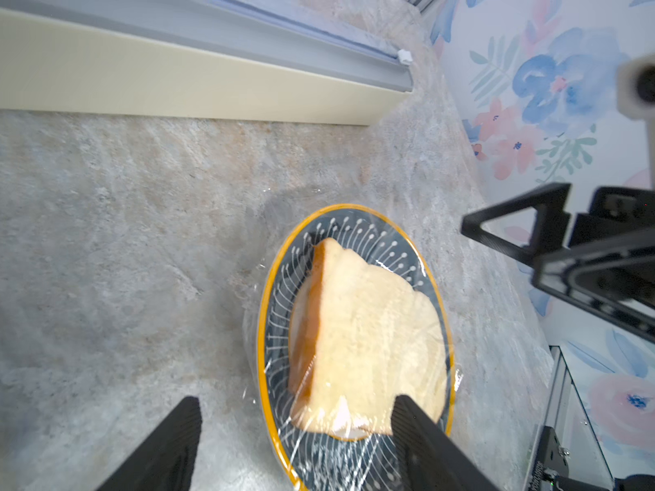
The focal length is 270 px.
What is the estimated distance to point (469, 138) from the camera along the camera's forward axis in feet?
2.073

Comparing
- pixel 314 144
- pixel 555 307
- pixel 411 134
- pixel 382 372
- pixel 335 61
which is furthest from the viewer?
pixel 555 307

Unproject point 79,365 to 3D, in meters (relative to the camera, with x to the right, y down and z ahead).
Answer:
(-0.118, 0.053, 0.118)

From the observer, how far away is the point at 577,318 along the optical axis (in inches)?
23.63

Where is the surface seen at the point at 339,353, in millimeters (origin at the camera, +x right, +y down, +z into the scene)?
(7, 63, 171)

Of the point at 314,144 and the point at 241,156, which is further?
the point at 314,144

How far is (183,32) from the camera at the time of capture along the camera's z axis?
0.133 metres

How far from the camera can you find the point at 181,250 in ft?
0.530

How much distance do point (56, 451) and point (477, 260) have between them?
1.641 feet

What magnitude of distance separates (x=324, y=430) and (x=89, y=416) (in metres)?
0.118

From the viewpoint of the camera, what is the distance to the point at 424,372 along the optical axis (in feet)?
0.719

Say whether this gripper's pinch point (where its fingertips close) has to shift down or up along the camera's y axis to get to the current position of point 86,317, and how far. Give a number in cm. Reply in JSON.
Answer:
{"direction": "up", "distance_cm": 1.8}

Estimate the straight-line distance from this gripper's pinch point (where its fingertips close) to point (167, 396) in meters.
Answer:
0.092

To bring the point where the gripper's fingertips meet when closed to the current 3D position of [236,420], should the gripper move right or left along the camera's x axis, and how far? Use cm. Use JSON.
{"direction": "left", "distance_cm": 4.6}

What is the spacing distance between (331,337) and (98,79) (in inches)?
7.11

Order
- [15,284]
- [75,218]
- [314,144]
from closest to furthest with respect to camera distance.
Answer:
[15,284] → [75,218] → [314,144]

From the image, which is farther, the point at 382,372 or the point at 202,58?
the point at 382,372

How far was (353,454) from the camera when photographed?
0.184 metres

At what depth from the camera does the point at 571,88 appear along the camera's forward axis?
523 mm

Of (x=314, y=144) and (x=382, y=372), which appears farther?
(x=314, y=144)

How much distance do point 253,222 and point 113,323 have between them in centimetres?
10.4

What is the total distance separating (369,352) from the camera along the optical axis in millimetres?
187

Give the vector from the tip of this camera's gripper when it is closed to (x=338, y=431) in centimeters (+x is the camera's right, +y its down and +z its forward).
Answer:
(1.6, 4.9, 6.5)

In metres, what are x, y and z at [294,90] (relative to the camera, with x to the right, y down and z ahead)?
(-0.026, -0.109, 0.207)

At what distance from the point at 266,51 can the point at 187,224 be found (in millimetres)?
113

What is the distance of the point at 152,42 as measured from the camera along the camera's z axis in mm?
123

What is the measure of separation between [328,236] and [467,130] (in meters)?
0.561
